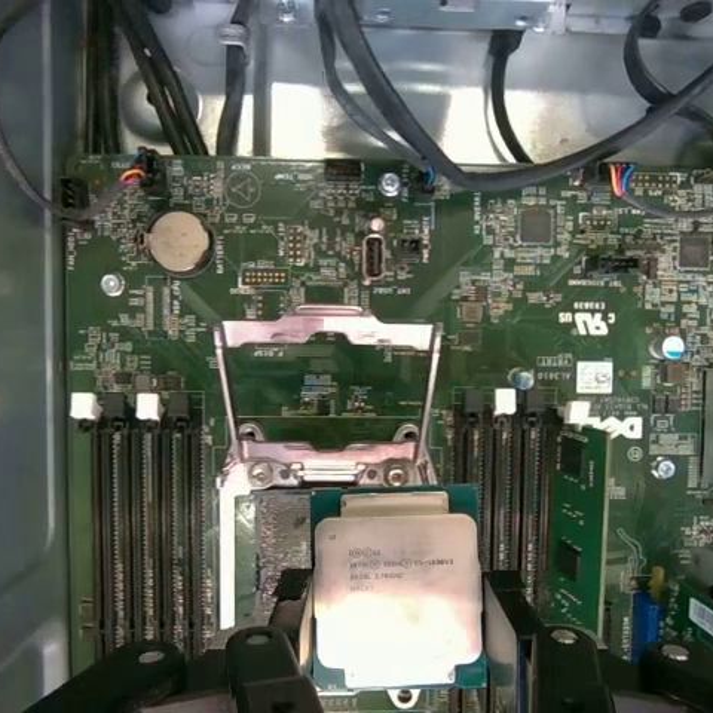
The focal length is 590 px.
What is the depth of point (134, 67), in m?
0.213
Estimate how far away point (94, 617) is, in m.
0.203
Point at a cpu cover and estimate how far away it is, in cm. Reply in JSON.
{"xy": [326, 471], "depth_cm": 19.7}
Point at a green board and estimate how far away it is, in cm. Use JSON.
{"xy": [490, 269], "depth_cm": 20.7}
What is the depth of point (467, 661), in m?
0.150
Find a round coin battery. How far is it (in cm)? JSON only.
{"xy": [178, 241], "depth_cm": 19.5}
